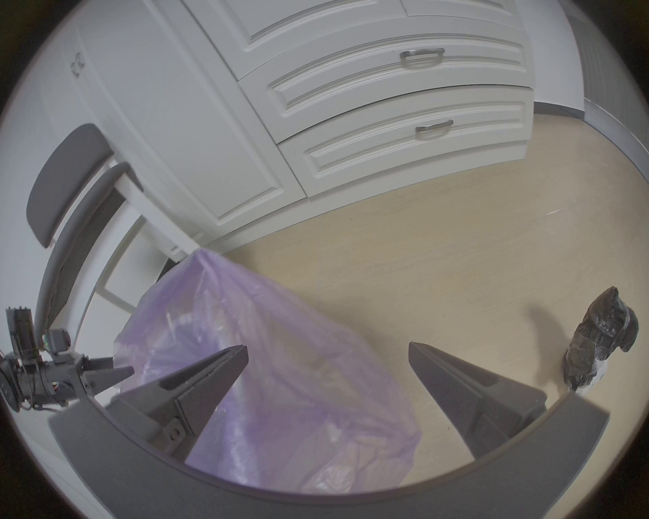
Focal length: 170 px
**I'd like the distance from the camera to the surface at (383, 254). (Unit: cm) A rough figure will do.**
Roughly 39 centimeters.

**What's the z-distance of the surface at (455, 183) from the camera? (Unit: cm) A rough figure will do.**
Roughly 42 centimeters from the viewpoint.

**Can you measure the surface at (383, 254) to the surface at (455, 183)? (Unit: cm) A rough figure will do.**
~33 centimeters

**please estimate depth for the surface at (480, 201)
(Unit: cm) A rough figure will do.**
35 centimeters, roughly.

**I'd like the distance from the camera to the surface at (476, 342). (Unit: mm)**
Around 211 millimeters.

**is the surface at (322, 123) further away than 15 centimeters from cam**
Yes.

